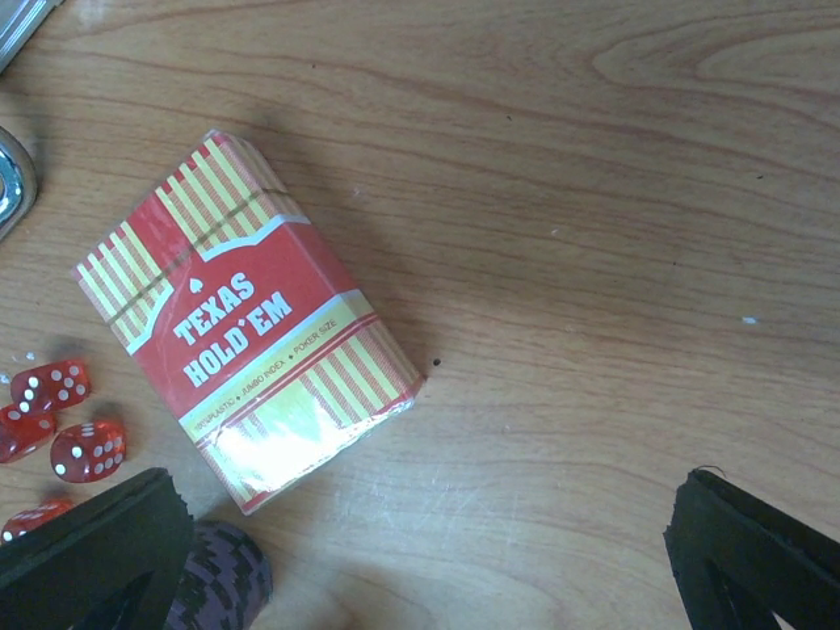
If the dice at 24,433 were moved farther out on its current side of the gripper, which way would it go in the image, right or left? left
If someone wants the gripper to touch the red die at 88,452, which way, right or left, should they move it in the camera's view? left
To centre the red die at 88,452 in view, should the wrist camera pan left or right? left
